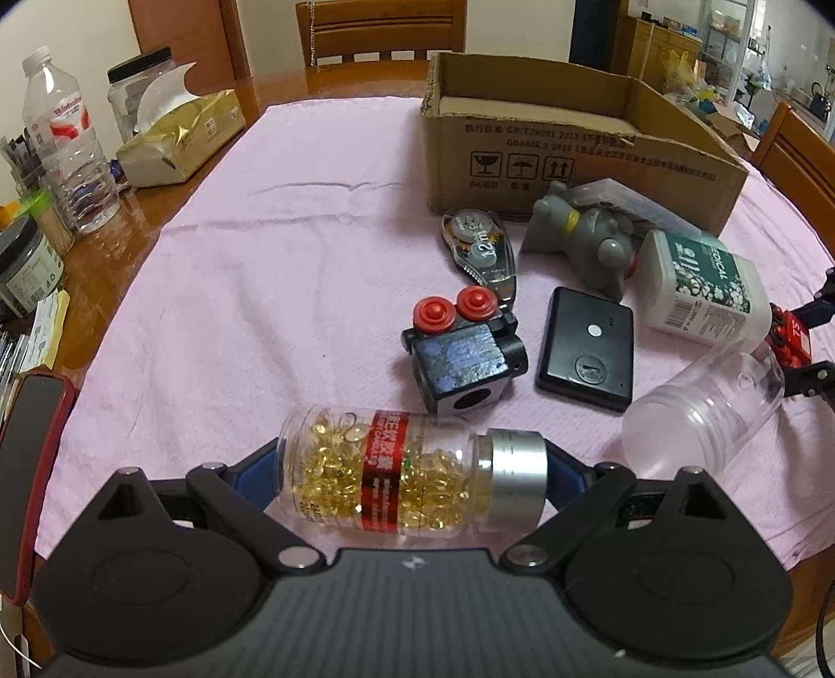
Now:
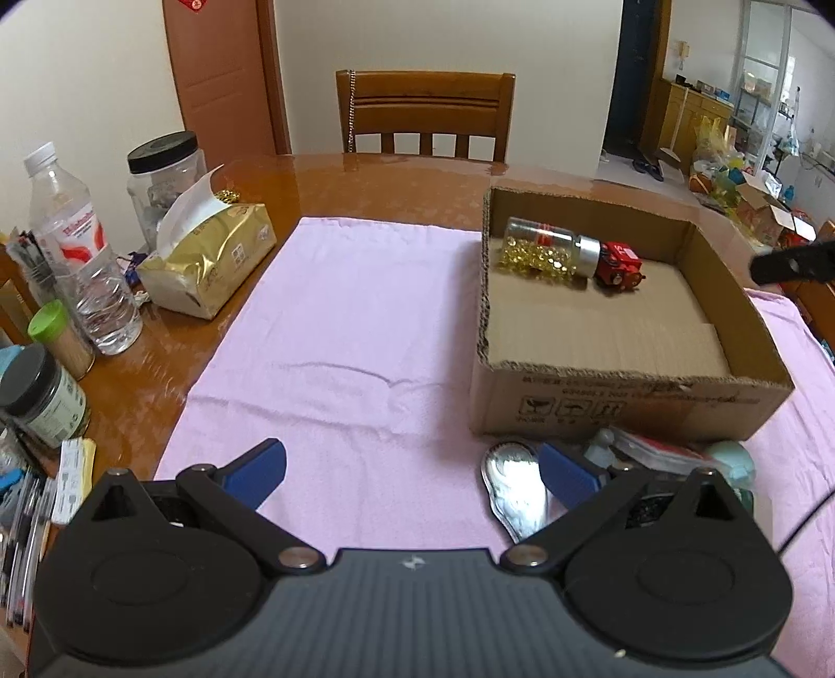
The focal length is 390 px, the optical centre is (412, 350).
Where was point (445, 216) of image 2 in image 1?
[402, 92]
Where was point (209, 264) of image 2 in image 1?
[184, 131]
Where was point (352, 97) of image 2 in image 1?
[312, 25]
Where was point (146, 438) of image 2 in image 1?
[118, 275]
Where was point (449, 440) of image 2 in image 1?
[408, 217]
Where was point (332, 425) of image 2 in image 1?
[296, 221]
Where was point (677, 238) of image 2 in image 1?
[623, 94]
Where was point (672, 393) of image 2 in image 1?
[617, 150]
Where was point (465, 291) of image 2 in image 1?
[420, 131]
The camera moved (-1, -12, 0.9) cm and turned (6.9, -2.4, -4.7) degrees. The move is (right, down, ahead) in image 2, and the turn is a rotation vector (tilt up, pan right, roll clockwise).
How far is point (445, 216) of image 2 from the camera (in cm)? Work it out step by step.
Same point in image 1: (402, 92)
Lens distortion: too large to triangulate
Estimated depth ≈ 45.4 cm
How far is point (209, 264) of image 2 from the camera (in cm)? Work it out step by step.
Same point in image 1: (184, 131)
Lens distortion: too large to triangulate
Estimated depth ≈ 32.0 cm
